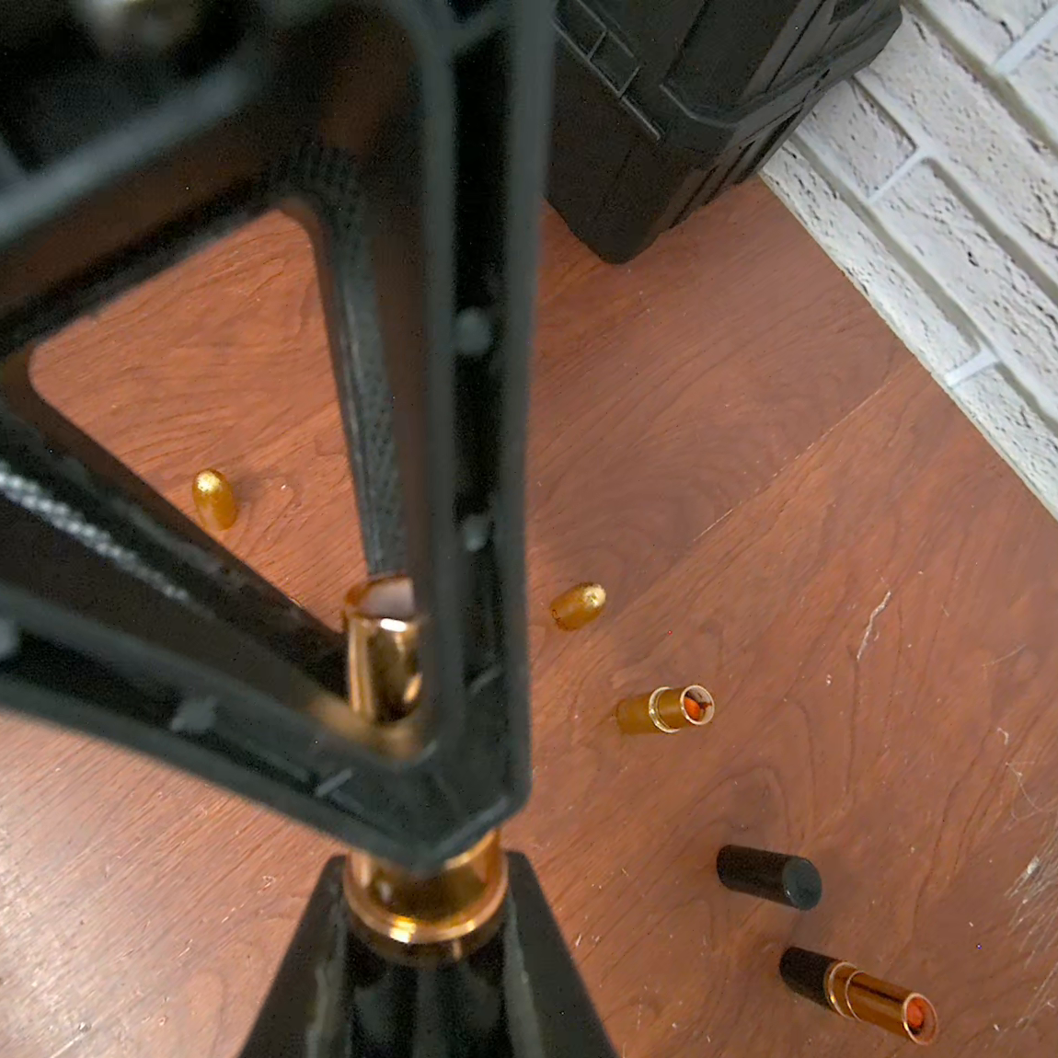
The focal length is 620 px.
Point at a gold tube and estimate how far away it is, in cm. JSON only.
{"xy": [678, 707], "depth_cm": 28.0}
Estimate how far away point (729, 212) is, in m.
0.461
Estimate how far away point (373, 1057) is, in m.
0.073
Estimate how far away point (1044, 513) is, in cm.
43.0
